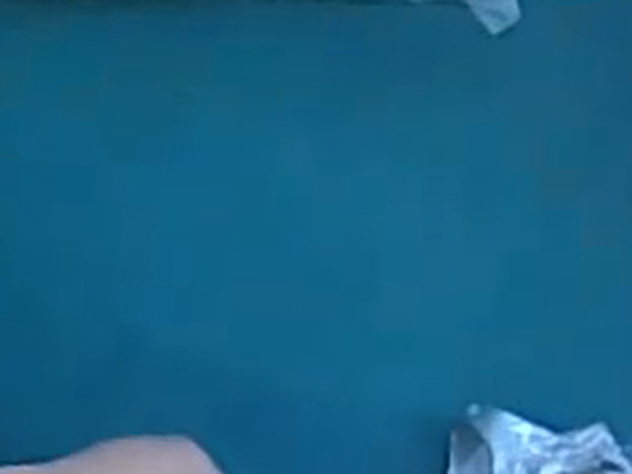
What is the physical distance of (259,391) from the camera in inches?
13.81

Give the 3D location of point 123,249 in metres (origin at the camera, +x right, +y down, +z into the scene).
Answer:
(-0.047, 0.003, 0.354)

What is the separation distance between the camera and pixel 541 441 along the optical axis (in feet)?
1.062

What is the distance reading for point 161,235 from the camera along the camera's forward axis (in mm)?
357

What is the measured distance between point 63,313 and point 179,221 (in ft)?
0.122

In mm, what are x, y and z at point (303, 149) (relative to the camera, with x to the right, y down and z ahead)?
(-4, -22, 369)

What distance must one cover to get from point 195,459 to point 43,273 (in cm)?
7.7

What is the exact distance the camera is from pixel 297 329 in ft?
1.172

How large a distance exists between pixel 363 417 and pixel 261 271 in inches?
1.70

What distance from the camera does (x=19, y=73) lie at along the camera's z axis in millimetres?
365

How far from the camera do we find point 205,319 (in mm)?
354

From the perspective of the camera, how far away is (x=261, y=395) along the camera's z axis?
35.0cm

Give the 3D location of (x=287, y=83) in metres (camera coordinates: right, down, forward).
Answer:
(-0.008, -0.039, 0.376)

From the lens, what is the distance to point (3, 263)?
1.133 feet

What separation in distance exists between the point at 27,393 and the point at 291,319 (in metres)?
0.067

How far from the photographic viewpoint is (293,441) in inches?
13.67
